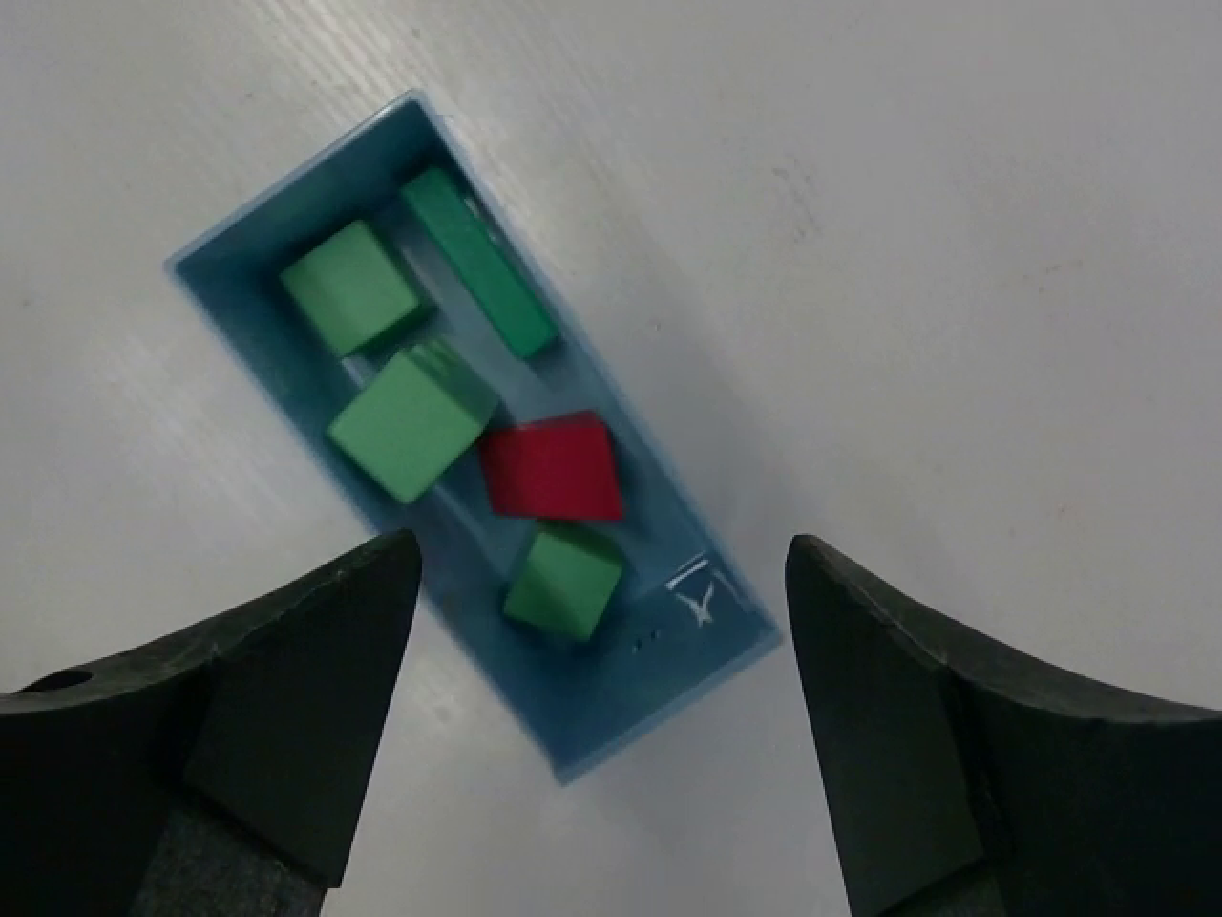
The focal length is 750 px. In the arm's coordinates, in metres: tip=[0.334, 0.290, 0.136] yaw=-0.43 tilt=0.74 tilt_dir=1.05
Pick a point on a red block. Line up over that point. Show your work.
Red block: at (548, 469)
Spot straight below the gripper: (588, 481)
Offset right in the picture: about -0.012 m
Offset up in the picture: about 0.002 m
Picture right, in the arm's axes = (cos(yaw), sin(yaw)) = (cos(-0.43), sin(-0.43)) = (0.909, -0.417)
Picture up, in the arm's axes = (-sin(yaw), cos(yaw)) = (0.417, 0.909)
Move = offset right * picture right + offset up * picture up = -0.012 * (0.909, -0.417) + 0.002 * (0.417, 0.909) = (-0.010, 0.007) m
Target = tip + move = (0.334, 0.290) + (-0.010, 0.007) = (0.324, 0.297) m
Distance to move = sqrt((-0.010)^2 + 0.007^2) = 0.012 m
Lined up already (within 0.02 m)? 0.012 < 0.02, so yes
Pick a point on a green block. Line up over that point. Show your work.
Green block: at (482, 266)
Spot straight below the gripper: (588, 481)
Offset right in the picture: about -0.031 m
Offset up in the picture: about 0.063 m
Picture right, in the arm's axes = (cos(yaw), sin(yaw)) = (cos(-0.43), sin(-0.43)) = (0.909, -0.417)
Picture up, in the arm's axes = (-sin(yaw), cos(yaw)) = (0.417, 0.909)
Move = offset right * picture right + offset up * picture up = -0.031 * (0.909, -0.417) + 0.063 * (0.417, 0.909) = (-0.002, 0.070) m
Target = tip + move = (0.334, 0.290) + (-0.002, 0.070) = (0.332, 0.360) m
Distance to move = sqrt((-0.002)^2 + 0.070^2) = 0.070 m
Lined up already (within 0.02 m)? 0.070 >= 0.02, so no
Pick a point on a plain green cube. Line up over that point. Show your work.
Plain green cube: at (354, 295)
Spot straight below the gripper: (588, 481)
Offset right in the picture: about -0.068 m
Offset up in the picture: about 0.056 m
Picture right, in the arm's axes = (cos(yaw), sin(yaw)) = (cos(-0.43), sin(-0.43)) = (0.909, -0.417)
Picture up, in the arm's axes = (-sin(yaw), cos(yaw)) = (0.417, 0.909)
Move = offset right * picture right + offset up * picture up = -0.068 * (0.909, -0.417) + 0.056 * (0.417, 0.909) = (-0.038, 0.079) m
Target = tip + move = (0.334, 0.290) + (-0.038, 0.079) = (0.296, 0.369) m
Distance to move = sqrt((-0.038)^2 + 0.079^2) = 0.088 m
Lined up already (within 0.02 m)? 0.088 >= 0.02, so no
